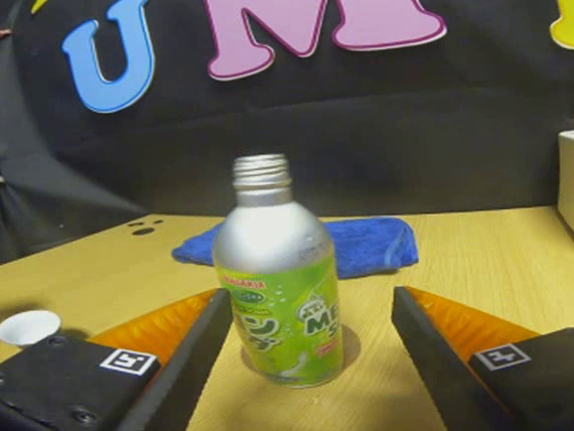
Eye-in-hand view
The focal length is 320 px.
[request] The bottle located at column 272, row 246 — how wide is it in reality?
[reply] Somewhere near 6.3 cm.
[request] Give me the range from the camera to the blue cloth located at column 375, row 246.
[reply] Depth: 37.4 cm.
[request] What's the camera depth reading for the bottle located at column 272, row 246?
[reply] That's 14.7 cm.
